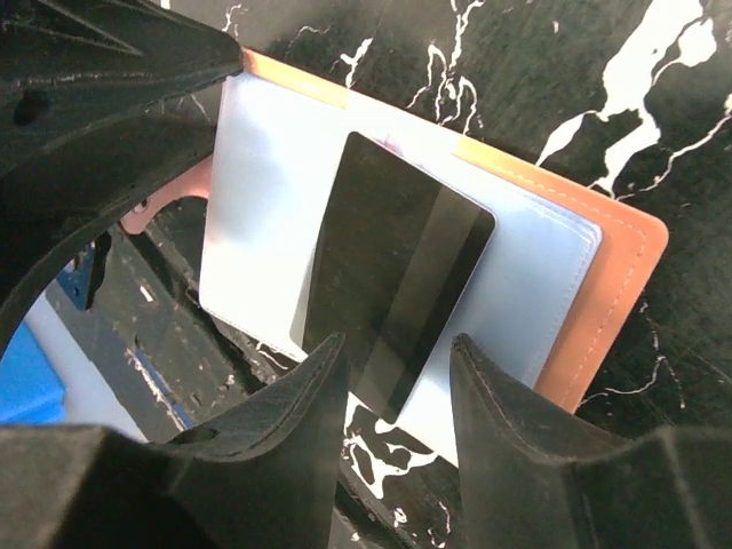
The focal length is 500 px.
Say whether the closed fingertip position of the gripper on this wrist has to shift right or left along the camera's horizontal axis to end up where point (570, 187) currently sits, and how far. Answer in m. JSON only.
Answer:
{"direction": "right", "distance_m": 0.041}

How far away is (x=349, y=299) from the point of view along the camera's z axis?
165mm

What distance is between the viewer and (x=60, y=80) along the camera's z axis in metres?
0.120

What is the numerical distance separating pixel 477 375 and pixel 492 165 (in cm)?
5.7

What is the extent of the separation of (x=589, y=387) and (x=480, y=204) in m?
0.059

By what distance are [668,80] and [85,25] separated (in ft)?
0.476

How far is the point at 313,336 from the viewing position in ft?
0.597

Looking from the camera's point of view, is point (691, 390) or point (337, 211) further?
point (337, 211)

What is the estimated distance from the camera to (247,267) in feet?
0.639

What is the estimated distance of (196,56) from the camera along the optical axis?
0.154m

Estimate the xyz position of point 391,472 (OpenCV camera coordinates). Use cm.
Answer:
(1.0, 7.9, 19.5)

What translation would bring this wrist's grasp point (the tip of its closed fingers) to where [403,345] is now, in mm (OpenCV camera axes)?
(2, 2, 7)

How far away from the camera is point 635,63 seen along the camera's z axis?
107 mm

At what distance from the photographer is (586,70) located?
0.371 ft

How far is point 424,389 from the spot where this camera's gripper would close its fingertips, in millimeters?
21

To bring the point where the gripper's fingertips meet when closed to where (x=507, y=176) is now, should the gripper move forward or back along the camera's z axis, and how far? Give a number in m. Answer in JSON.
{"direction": "back", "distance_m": 0.022}

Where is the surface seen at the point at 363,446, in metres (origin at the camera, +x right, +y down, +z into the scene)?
(-0.001, 0.070, 0.202)

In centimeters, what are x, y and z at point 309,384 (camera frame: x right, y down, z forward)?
(-1.1, 2.2, 10.1)

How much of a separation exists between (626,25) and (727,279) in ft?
0.202

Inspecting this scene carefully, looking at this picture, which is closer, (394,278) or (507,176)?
(507,176)

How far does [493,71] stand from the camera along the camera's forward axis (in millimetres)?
127

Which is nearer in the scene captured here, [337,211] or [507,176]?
[507,176]

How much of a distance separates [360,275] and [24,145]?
91 millimetres

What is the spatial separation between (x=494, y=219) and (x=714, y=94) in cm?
5.5

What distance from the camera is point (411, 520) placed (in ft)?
0.644

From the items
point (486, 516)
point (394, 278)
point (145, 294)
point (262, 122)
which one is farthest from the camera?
point (145, 294)

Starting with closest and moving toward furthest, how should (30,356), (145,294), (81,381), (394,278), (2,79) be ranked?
(2,79)
(394,278)
(145,294)
(81,381)
(30,356)
